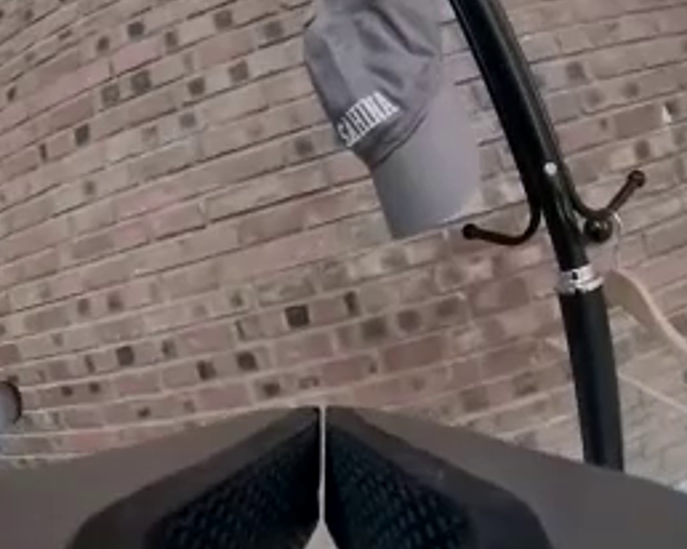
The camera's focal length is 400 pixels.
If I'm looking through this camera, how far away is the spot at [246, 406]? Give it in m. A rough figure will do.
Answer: 0.78 m
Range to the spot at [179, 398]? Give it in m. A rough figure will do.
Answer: 0.79 m
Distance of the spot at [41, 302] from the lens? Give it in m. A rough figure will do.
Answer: 0.79 m
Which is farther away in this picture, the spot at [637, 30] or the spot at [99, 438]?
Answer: the spot at [99, 438]
